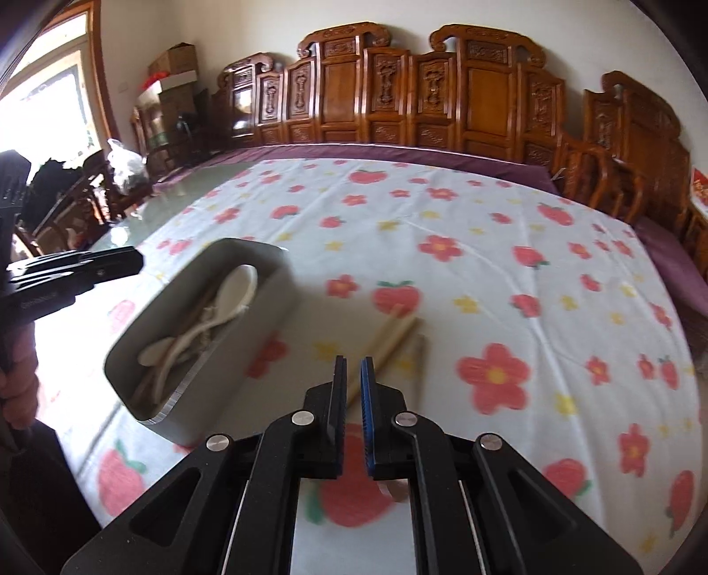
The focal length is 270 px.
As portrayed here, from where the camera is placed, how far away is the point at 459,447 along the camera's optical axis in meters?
0.069

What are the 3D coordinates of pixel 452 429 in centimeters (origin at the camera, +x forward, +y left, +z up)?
(17.6, -7.4, -9.7)

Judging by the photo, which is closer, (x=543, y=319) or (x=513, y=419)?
(x=513, y=419)

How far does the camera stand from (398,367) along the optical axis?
219 millimetres

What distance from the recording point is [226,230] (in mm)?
420

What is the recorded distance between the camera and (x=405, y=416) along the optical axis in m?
0.080

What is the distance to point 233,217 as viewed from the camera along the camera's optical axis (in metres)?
0.452

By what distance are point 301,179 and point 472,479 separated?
0.593 m

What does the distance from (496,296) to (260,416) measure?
25.7 centimetres

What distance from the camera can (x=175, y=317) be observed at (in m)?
0.259

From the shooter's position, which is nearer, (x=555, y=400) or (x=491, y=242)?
(x=555, y=400)

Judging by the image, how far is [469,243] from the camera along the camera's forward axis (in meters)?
0.332

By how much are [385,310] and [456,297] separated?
0.077 metres

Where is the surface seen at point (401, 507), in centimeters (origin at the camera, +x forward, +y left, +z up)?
(14.1, -3.3, -13.9)

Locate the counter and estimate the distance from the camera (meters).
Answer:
(443, 212), 0.391 meters

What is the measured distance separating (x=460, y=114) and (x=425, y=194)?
0.828 metres

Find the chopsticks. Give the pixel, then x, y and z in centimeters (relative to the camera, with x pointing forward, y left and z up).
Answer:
[390, 341], at (23.8, -3.3, -3.8)

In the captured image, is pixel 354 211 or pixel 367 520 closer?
pixel 367 520

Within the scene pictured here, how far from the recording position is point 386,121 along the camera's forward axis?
1063 mm
